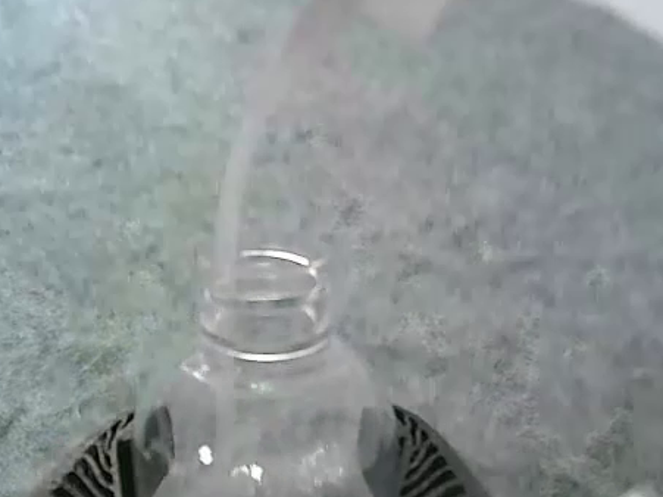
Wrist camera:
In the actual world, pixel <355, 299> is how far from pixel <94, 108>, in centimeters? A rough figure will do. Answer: 17
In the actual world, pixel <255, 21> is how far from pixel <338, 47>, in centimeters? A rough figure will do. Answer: 5
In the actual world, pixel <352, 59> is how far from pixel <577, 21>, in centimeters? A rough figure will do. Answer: 14
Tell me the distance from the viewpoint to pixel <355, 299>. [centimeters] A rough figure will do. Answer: 27
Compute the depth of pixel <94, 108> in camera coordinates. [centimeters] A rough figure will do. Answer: 33
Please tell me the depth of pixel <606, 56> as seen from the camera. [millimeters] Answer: 391
